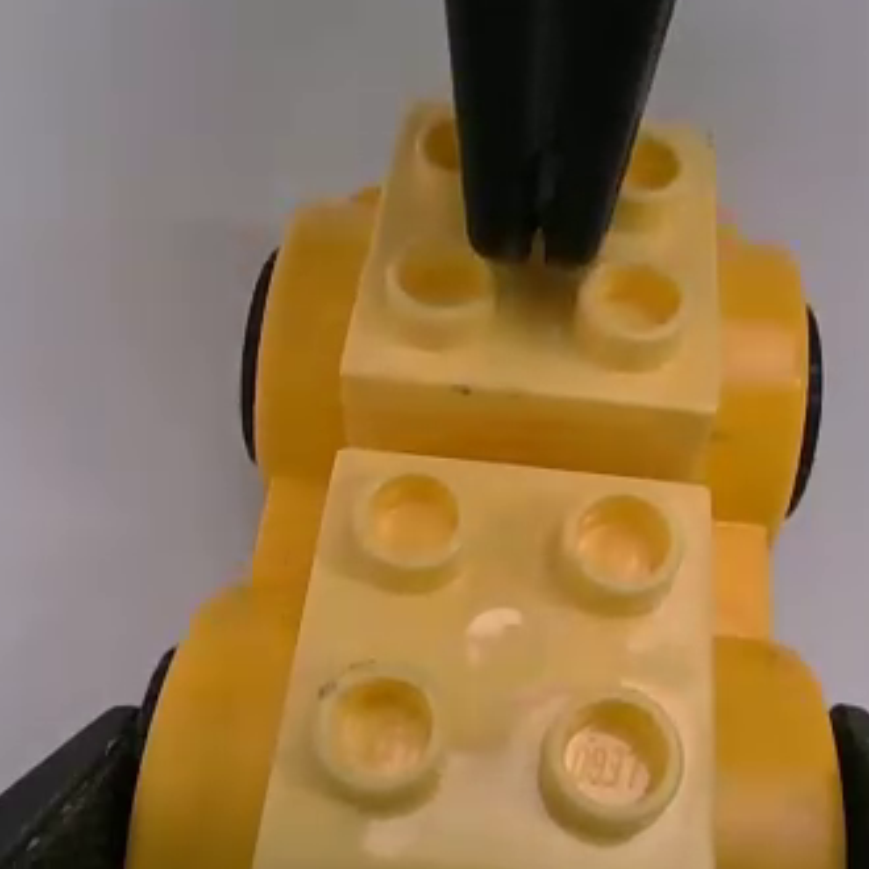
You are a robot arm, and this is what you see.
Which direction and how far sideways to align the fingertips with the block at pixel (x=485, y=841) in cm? right: 0.1
